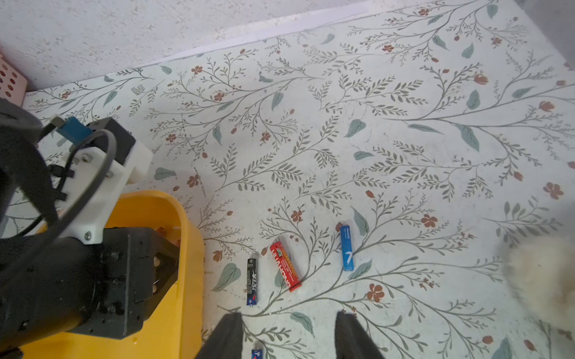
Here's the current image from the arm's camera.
Is the red battery at 286,266 in excess of 50 cm from the lens? Write 1 for yes and 0 for no. Answer: 0
Is the point at 440,122 in excess of 20 cm from the lens? Write 1 for yes and 0 for no. Answer: 1
Is the point at 450,184 in excess of 10 cm from the lens? Write 1 for yes and 0 for no. Answer: 1
Is the point at 99,265 in excess of 30 cm from the lens? Write 1 for yes and 0 for no. Answer: 0
